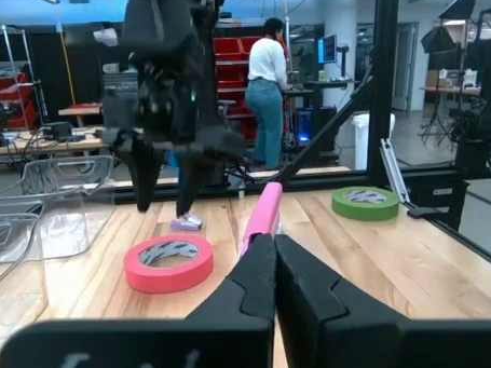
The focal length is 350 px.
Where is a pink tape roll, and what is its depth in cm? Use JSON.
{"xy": [158, 281], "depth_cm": 43.0}
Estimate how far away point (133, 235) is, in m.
0.60
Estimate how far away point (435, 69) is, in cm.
485.0
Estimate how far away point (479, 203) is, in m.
2.96
